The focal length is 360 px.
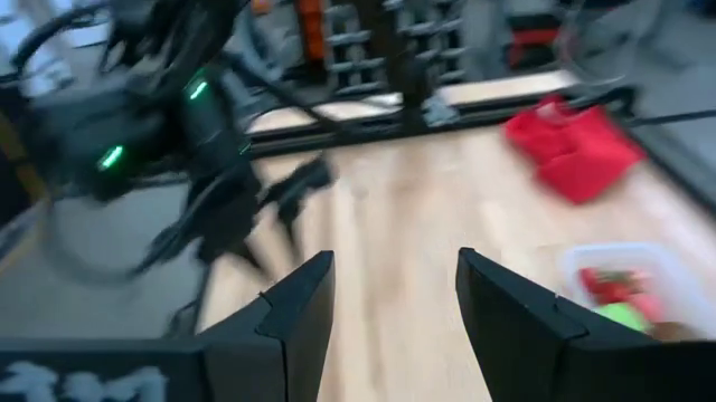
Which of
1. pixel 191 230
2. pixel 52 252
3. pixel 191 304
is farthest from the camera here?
pixel 52 252

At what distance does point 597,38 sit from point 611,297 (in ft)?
10.357

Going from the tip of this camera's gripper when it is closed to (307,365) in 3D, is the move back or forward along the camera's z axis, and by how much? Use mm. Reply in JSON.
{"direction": "back", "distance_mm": 36}

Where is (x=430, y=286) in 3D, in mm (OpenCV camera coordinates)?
(96, 112, 485)

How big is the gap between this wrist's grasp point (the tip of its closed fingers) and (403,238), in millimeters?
445

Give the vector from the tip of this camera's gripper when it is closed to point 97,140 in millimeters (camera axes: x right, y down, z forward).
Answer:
(-186, -61, 133)

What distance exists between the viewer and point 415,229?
559 mm

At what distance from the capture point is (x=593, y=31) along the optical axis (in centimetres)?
278.8

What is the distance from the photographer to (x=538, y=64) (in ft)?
8.347

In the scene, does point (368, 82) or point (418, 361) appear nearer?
point (418, 361)

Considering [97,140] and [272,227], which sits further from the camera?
[272,227]

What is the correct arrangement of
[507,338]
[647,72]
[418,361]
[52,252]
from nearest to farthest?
[507,338] < [418,361] < [52,252] < [647,72]

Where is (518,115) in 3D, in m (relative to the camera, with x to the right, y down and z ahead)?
(0.309, -0.169, 0.695)

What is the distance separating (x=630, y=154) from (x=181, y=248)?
650 mm

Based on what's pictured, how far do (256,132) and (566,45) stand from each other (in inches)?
104.11

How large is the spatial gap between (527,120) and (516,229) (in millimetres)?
259

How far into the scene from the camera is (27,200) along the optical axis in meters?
2.021

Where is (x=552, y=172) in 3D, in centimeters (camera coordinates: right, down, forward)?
(30.7, -4.8, 57.2)

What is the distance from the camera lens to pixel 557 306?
68 mm

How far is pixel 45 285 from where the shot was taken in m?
1.598

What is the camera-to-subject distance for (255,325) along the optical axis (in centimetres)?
6.2

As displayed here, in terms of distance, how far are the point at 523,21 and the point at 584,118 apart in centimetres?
221.7

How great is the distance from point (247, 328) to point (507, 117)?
0.766 metres

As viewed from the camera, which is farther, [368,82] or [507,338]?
[368,82]

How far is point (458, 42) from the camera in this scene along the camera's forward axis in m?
2.192

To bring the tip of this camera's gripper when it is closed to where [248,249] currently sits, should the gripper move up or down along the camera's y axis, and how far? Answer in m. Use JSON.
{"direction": "down", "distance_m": 0.027}

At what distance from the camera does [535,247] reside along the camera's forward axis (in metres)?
0.511
